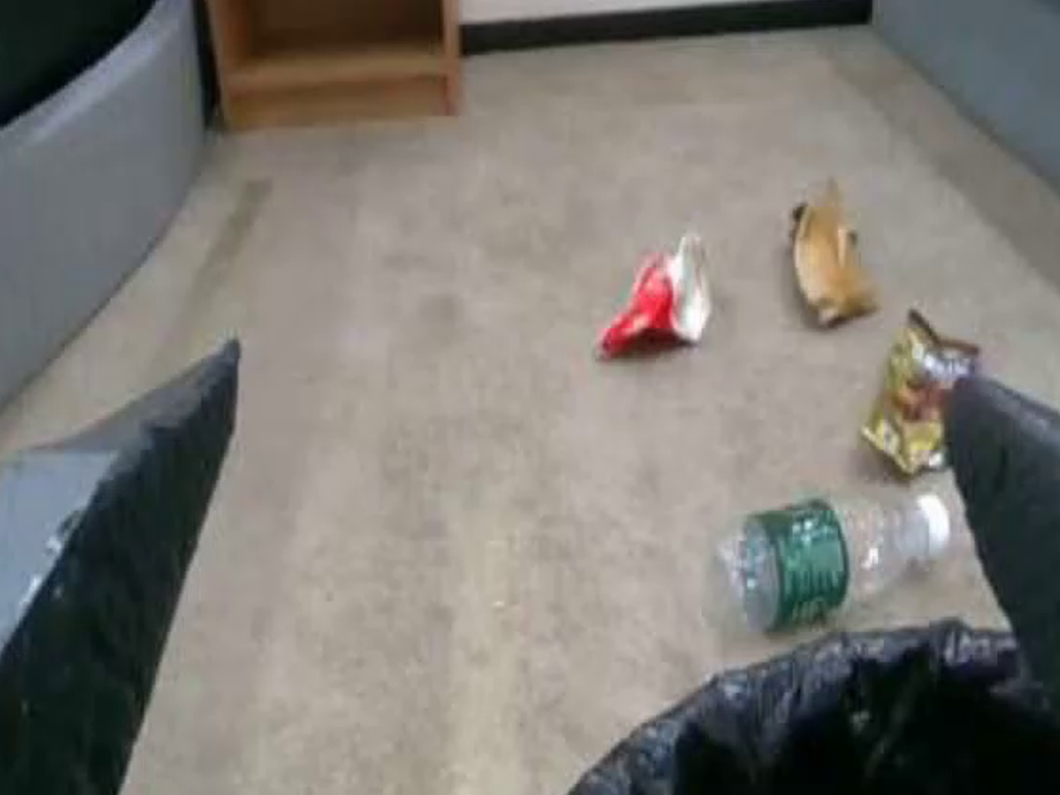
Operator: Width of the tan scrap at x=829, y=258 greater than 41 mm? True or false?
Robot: true
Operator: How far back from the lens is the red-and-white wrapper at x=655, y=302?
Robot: 938 mm
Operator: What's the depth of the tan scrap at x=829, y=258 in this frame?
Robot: 1009 mm
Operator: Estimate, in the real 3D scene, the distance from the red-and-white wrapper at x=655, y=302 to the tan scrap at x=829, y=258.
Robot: 217 mm
